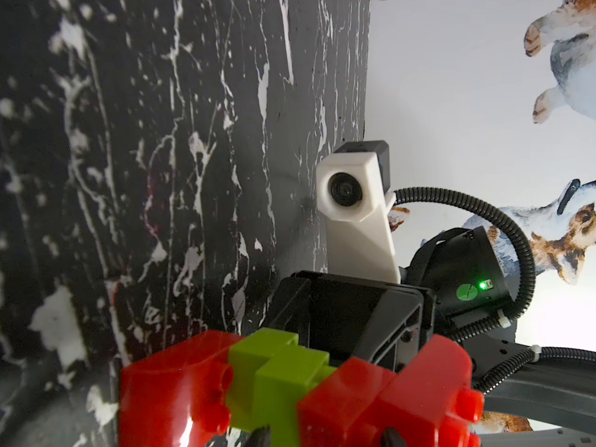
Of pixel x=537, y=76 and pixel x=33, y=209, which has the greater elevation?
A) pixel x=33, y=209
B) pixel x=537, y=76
B
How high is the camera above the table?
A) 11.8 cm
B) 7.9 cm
B
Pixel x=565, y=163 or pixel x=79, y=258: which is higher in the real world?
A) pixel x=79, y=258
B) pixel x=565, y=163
B
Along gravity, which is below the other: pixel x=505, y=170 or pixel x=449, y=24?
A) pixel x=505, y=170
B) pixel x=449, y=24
B
